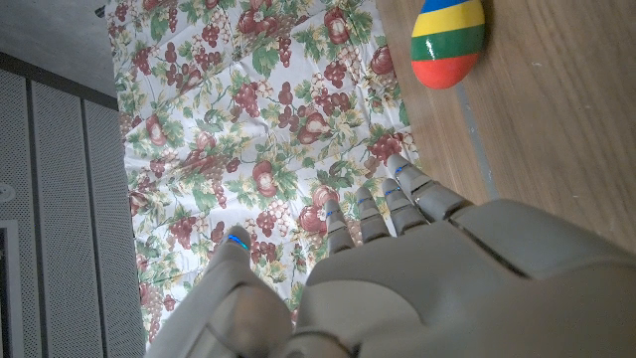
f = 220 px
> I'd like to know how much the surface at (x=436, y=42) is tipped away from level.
About 57°.
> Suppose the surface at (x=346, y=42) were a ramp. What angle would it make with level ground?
About 89°.
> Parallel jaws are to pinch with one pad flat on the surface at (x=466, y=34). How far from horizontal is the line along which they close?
About 10°.
